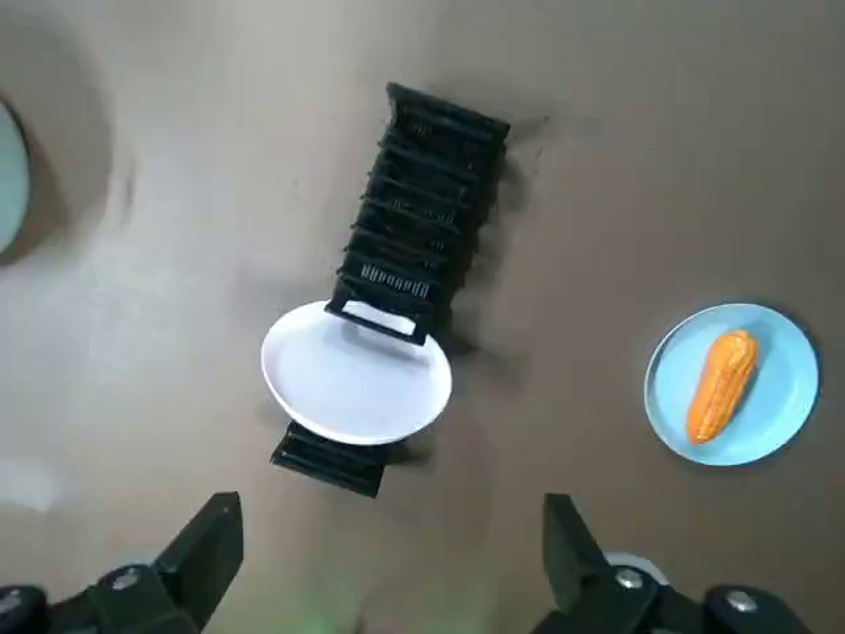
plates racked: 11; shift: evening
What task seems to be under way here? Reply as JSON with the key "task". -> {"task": "putting plates in a rack"}
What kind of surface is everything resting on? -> A plain, smooth brownish-grey surface
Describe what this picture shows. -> Seen from above, a black slotted rack holds a white plate, with a toy-like corn cob on a light blue plate to the right, part of another pale bluish plate at the left edge, and black gripper parts at the bottom.
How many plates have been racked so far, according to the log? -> 11 plates
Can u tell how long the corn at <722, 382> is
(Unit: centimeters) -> 13.1
